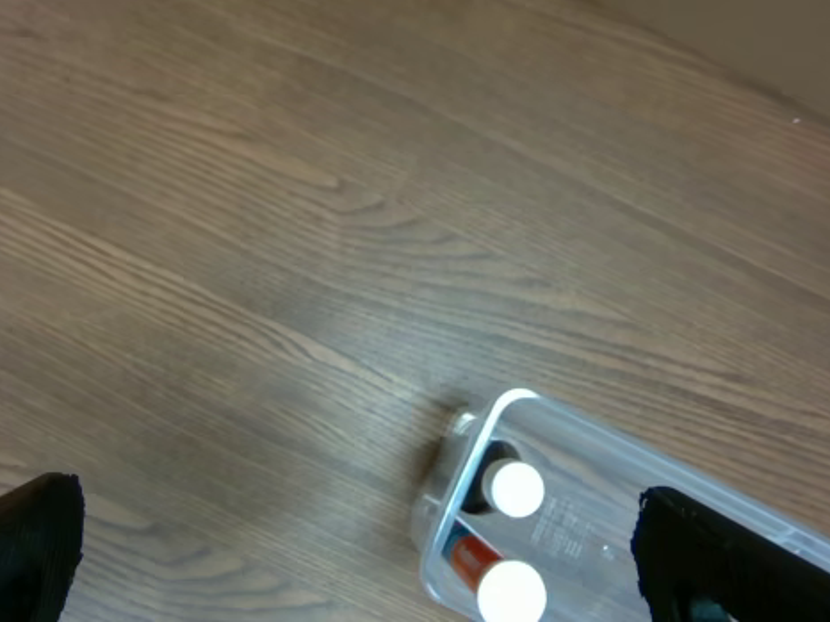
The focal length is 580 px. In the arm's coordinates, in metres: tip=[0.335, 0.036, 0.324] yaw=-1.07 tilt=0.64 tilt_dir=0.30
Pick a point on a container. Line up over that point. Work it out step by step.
Container: at (595, 535)
Spot straight below the gripper: (288, 424)
Gap right in the picture ≈ 0.232 m
Gap up in the picture ≈ -0.082 m
Picture right, in the arm's axes = (cos(yaw), sin(yaw)) = (cos(-1.07), sin(-1.07)) = (0.480, -0.877)
Picture up, in the arm's axes = (-sin(yaw), cos(yaw)) = (0.877, 0.480)
Move = gap right × picture right + gap up × picture up = 0.232 × (0.480, -0.877) + (-0.082) × (0.877, 0.480) = (0.039, -0.243) m
New position = tip + move = (0.335, 0.036) + (0.039, -0.243) = (0.374, -0.207) m
Length of the move = √(0.039² + (-0.243)²) = 0.246 m
Already lined up (within 0.02 m)? 0.246 ≥ 0.02, so no
